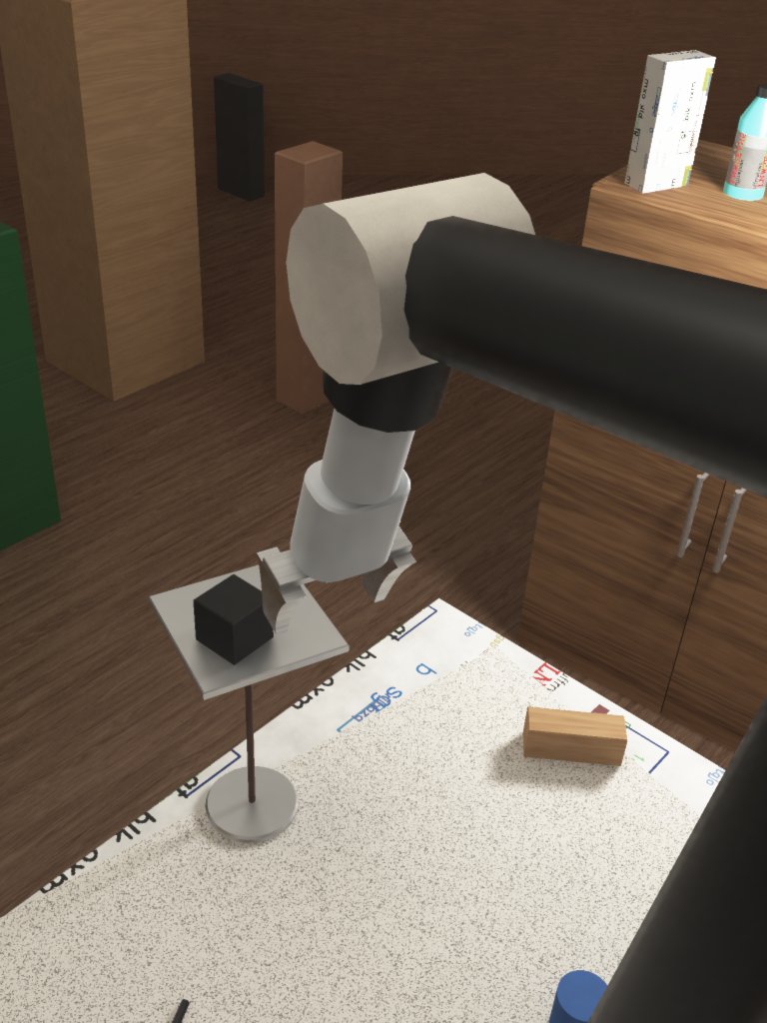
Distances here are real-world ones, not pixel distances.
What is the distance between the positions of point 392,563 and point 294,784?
0.443 m

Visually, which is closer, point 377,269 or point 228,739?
point 377,269

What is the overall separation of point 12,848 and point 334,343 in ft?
4.651

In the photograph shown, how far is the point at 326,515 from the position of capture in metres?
0.601

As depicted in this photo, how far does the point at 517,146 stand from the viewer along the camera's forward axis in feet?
13.586

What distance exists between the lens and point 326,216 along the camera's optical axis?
1.578 ft

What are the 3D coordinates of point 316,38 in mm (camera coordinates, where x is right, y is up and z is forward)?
(-230, 1615, 3809)

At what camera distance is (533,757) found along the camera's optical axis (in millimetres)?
1084

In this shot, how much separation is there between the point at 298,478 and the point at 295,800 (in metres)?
1.535

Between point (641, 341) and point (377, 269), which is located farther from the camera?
point (377, 269)

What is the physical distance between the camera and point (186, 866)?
0.966 meters

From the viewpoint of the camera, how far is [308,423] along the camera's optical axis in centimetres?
270.2

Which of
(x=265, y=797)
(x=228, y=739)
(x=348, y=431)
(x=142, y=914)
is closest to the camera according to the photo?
(x=348, y=431)

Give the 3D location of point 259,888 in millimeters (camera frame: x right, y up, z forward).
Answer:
(-106, -322, 952)

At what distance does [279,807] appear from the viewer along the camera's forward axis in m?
1.012

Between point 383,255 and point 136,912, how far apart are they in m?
0.671

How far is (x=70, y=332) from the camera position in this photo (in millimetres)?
2730
